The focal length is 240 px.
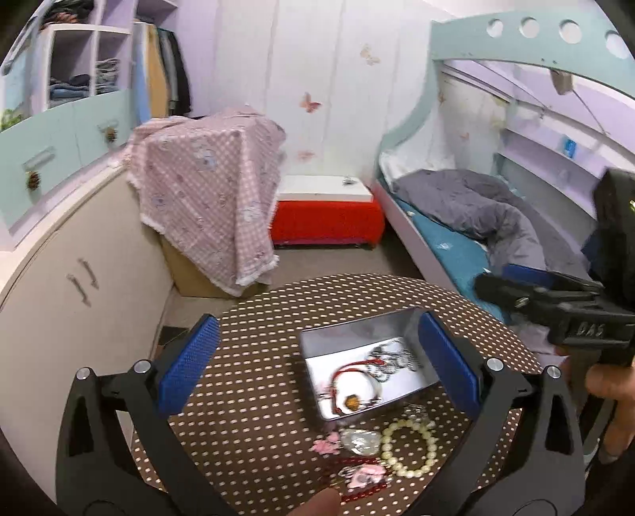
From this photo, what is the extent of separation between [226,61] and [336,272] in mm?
1446

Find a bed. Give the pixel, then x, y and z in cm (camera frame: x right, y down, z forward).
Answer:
(456, 237), at (65.9, -3.8, 104.9)

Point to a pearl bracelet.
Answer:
(408, 446)

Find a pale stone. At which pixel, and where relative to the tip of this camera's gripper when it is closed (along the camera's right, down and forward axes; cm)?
(359,441), offset (4.0, 15.7, 5.2)

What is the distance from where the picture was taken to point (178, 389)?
0.213ft

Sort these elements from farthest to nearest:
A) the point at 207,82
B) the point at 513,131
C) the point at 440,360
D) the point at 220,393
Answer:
the point at 513,131, the point at 207,82, the point at 220,393, the point at 440,360

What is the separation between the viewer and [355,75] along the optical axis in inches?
48.95

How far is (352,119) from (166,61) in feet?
3.831

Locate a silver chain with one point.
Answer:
(391,357)

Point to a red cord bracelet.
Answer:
[349, 376]

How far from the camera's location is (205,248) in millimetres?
944

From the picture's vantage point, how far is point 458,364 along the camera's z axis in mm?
70

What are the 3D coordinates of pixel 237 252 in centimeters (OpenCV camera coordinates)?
(-31.0, 2.4, 89.7)

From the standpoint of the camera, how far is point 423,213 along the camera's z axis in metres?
1.205

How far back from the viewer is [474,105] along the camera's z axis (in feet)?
4.479

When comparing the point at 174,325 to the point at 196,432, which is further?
the point at 174,325

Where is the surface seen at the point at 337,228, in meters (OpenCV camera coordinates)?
(0.114, -0.103, 1.478)

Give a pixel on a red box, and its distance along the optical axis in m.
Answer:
(326,214), 1.406 m

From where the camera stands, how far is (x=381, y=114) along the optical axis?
1413 mm

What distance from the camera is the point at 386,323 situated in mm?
260

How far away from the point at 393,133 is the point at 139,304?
1732 mm

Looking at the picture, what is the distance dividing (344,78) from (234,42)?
0.717 meters

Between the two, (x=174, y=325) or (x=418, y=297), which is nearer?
(x=418, y=297)
